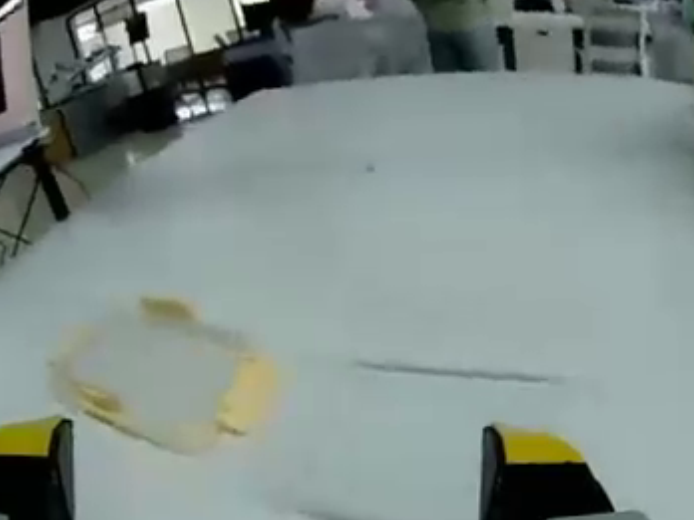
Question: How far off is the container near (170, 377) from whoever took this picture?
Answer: 28.6 cm

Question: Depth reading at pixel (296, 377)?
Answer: 27.8 cm

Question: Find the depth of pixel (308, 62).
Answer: 139.6 cm

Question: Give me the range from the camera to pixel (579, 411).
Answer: 21.7 cm

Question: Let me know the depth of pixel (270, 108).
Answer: 97.5 cm

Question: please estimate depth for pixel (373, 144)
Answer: 63.1 cm

